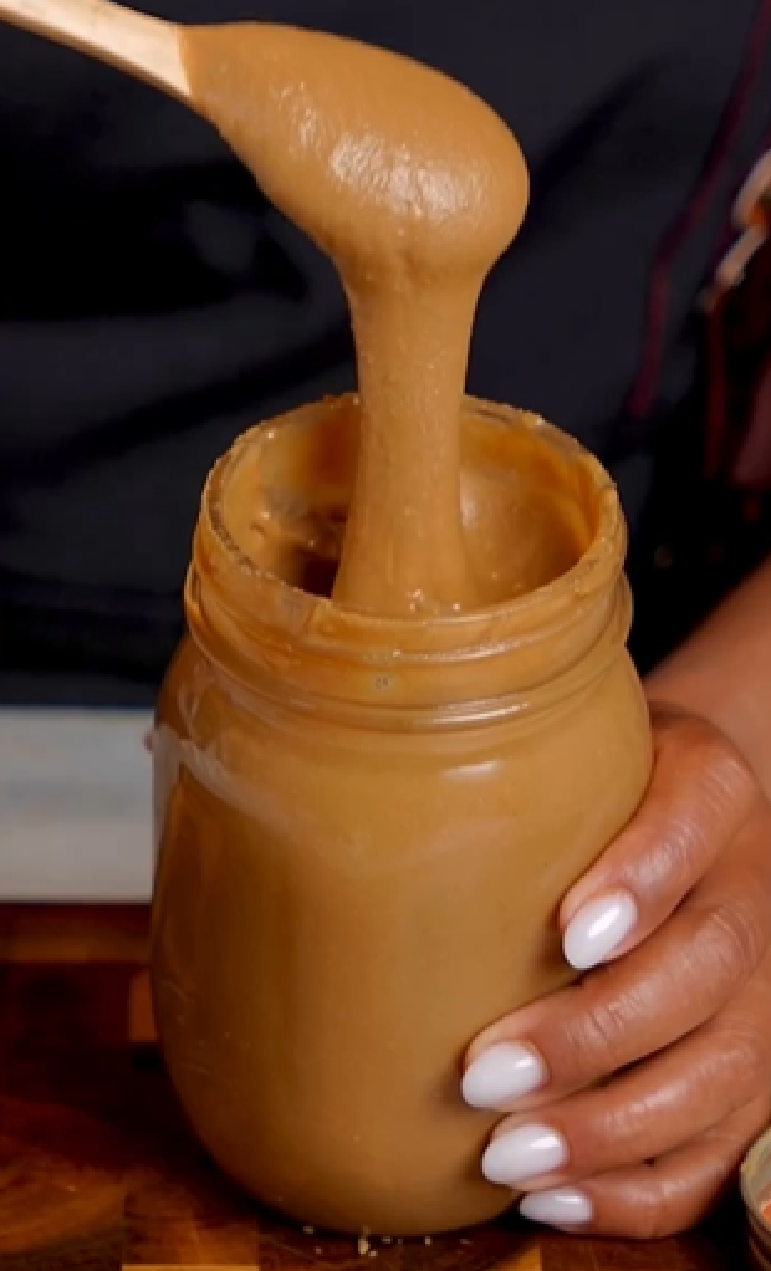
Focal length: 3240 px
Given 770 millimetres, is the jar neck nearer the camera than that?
Yep.

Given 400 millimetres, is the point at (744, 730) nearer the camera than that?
Nope.

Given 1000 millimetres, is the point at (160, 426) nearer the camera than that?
Yep.

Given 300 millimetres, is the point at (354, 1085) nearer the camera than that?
Nope.

